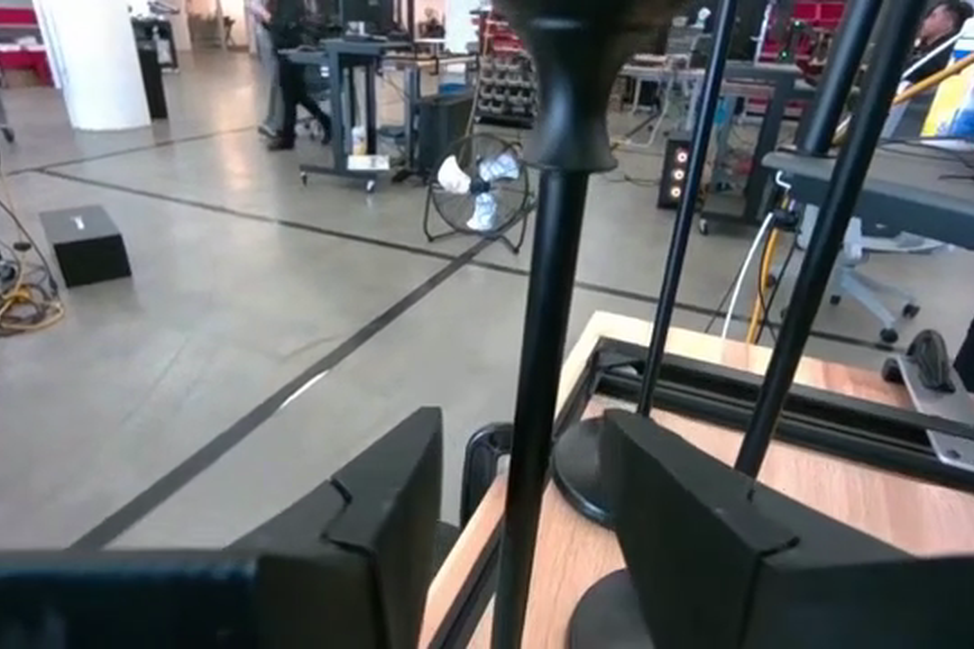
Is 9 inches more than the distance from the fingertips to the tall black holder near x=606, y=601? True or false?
true
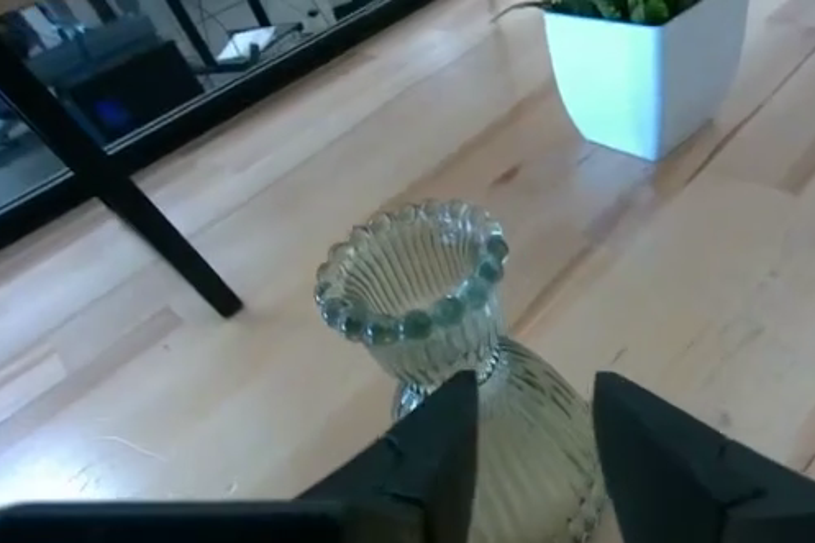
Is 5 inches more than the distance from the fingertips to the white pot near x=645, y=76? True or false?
false
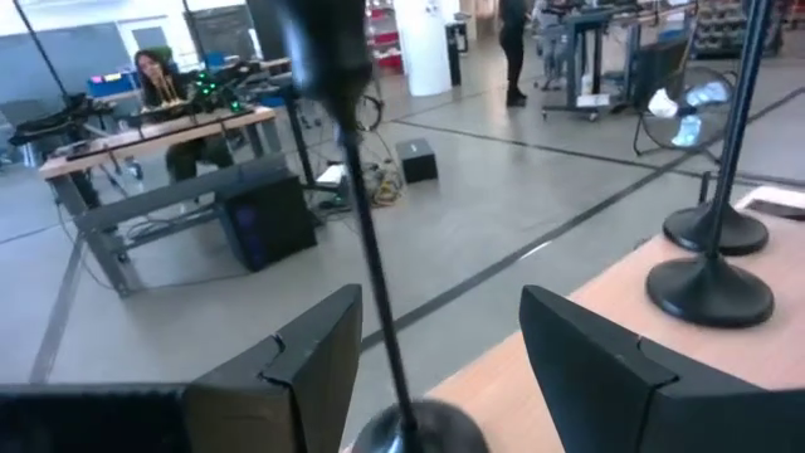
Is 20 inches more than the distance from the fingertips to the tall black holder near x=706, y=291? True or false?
true
